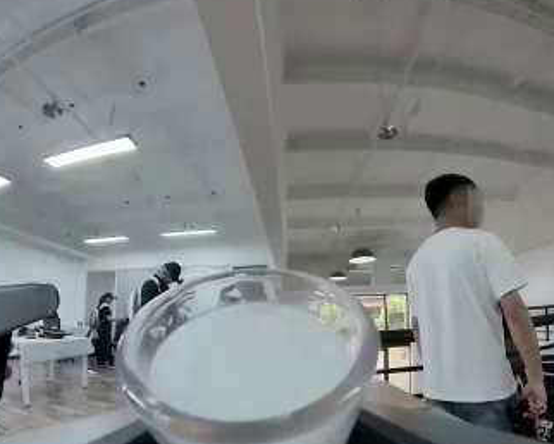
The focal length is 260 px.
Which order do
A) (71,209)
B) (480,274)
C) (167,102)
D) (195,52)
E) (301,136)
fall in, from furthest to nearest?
1. (71,209)
2. (301,136)
3. (167,102)
4. (195,52)
5. (480,274)

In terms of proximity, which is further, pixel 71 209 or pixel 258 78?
pixel 71 209

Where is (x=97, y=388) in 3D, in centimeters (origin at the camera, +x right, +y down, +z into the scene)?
(-279.3, 245.2, 294.3)

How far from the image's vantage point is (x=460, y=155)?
163.13 inches

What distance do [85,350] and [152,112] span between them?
350.3 centimetres

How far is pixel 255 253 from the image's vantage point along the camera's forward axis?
6299 mm

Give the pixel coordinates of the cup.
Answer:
(250, 396)

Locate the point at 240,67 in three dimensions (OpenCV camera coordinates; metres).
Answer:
(-0.154, -0.688, 1.107)

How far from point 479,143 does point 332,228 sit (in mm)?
3576

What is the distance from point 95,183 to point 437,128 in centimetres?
606.2

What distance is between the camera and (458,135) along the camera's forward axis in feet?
12.490

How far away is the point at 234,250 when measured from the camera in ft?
20.799

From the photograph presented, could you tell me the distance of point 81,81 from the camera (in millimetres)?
2485

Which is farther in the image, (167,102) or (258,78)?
(167,102)

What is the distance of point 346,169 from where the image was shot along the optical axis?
15.620ft

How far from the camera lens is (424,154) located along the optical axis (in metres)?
4.194

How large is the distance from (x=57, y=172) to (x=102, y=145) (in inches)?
105.97

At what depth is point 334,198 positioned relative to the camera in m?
5.412
